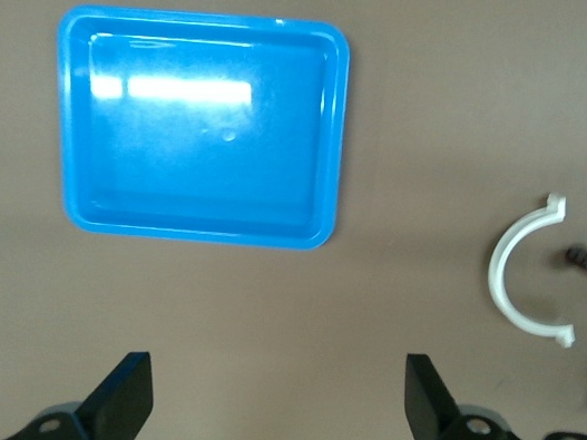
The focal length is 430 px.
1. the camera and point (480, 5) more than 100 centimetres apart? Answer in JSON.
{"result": false}
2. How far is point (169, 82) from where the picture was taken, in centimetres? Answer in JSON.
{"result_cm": 52.2}
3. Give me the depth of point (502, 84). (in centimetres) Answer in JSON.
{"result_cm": 50.6}
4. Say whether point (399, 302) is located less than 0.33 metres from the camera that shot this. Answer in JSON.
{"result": false}
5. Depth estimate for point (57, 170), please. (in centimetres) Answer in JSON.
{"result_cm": 55.3}
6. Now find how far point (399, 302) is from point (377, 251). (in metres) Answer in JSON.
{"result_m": 0.078}
